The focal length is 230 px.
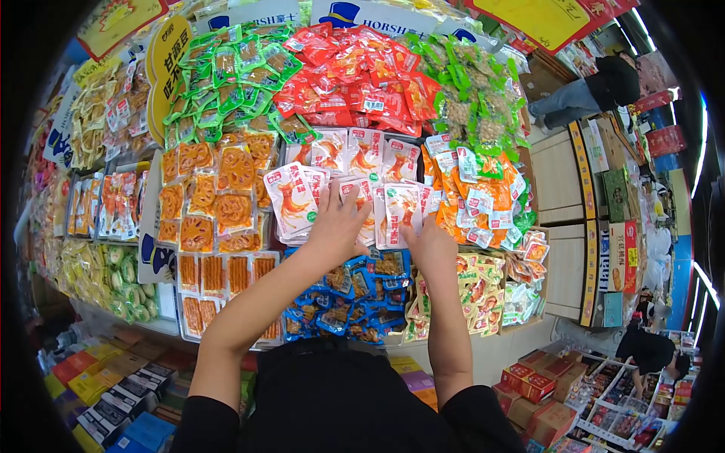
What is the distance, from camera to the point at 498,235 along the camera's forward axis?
510 millimetres

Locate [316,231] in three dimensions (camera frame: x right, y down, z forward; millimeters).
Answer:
(-87, -7, 361)

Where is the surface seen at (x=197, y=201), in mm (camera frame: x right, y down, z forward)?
(-339, -69, 359)

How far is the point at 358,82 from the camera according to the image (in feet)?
1.34

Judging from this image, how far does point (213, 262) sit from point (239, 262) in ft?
0.22

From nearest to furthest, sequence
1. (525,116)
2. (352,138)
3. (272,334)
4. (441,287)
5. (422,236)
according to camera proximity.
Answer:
(441,287), (422,236), (352,138), (272,334), (525,116)

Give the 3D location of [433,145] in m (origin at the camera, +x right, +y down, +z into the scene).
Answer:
(0.136, -0.200, 0.473)

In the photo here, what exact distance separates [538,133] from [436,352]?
9.159ft

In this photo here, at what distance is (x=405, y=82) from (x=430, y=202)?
0.26 meters

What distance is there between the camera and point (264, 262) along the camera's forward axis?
49.5cm

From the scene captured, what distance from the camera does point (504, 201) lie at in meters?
0.48

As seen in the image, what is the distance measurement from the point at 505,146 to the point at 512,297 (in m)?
0.47

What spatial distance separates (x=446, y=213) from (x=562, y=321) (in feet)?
8.31

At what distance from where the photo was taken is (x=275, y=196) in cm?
37.6

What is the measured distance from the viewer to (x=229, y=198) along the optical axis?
0.37 meters

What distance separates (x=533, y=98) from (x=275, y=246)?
3393 mm

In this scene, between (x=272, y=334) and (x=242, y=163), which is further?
(x=272, y=334)

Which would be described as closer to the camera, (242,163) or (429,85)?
(242,163)

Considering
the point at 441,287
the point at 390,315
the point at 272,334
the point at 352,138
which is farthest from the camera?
the point at 390,315

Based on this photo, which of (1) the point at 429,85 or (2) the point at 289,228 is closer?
(2) the point at 289,228

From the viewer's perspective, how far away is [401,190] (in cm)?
46.0

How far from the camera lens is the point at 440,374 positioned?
0.35 metres

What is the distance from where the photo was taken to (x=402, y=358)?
133.6 centimetres
